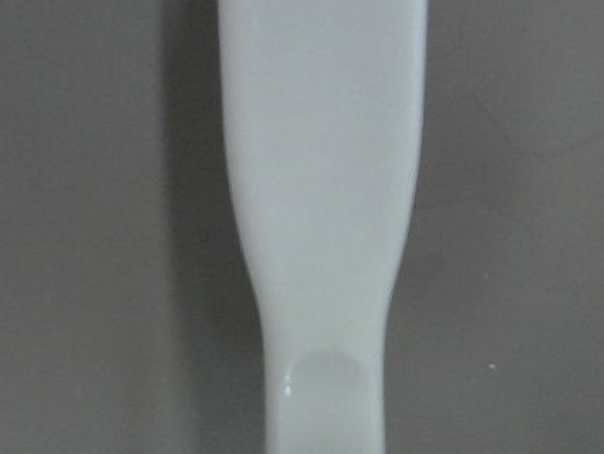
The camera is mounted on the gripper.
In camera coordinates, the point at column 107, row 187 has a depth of 207 millimeters.
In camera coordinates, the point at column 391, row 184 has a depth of 151 millimeters.
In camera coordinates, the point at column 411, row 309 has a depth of 225 millimeters.
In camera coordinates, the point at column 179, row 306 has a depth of 215 millimeters.
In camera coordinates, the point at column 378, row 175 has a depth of 150 millimeters.
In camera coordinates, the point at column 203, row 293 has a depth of 216 millimeters.
